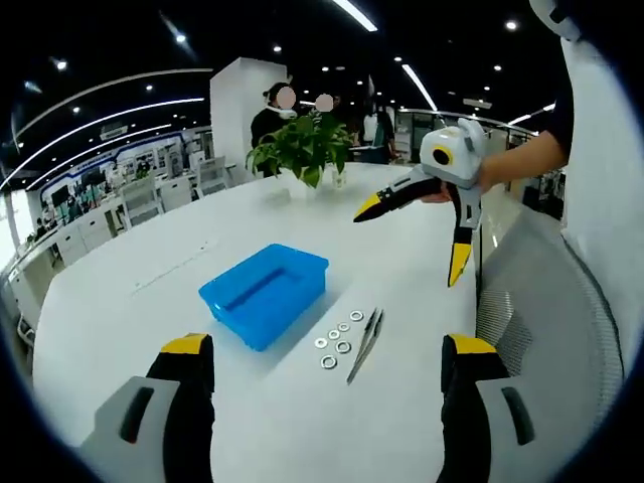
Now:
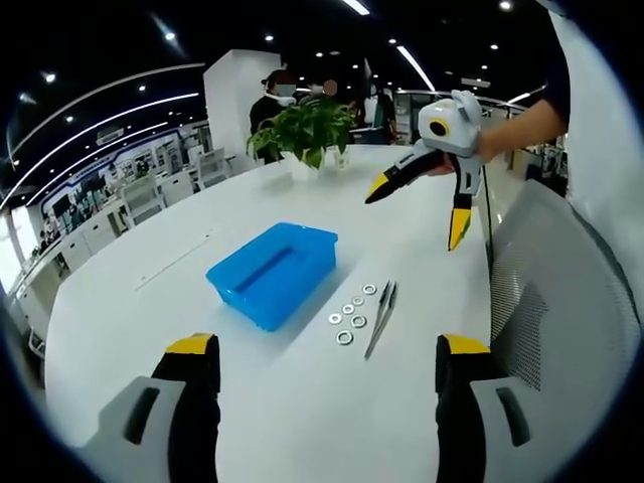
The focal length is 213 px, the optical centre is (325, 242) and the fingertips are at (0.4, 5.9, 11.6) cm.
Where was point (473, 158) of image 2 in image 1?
[474, 189]
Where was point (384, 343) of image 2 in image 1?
[368, 369]
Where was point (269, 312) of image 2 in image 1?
[258, 331]
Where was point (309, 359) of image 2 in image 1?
[294, 380]
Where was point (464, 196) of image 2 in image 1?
[464, 230]
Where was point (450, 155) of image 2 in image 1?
[449, 184]
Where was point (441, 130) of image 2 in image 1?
[444, 158]
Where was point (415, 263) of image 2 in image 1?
[403, 291]
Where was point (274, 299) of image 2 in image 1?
[263, 319]
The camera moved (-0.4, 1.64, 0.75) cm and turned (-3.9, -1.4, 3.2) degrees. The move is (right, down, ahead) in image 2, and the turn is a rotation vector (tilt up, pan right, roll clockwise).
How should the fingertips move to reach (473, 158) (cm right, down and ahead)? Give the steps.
Same point in image 1: (474, 189)
Lens distortion: too large to triangulate
Depth by eye ≈ 21.0 cm
Right of the camera ≈ 19.1 cm
Down from the camera ≈ -10.9 cm
Offset = (right, down, depth) − fingertips = (19.1, -10.9, 21.0) − (0.4, 5.9, 11.6) = (18.7, -16.8, 9.4) cm
Between the fingers? no
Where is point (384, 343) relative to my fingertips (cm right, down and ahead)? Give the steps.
Same point in image 1: (368, 369)
Lens distortion: too large to triangulate
Depth by eye ≈ 20.5 cm
Right of the camera ≈ 6.3 cm
Down from the camera ≈ 10.9 cm
Offset = (right, down, depth) − fingertips = (6.3, 10.9, 20.5) − (0.4, 5.9, 11.6) = (5.9, 5.0, 8.9) cm
Between the fingers? no
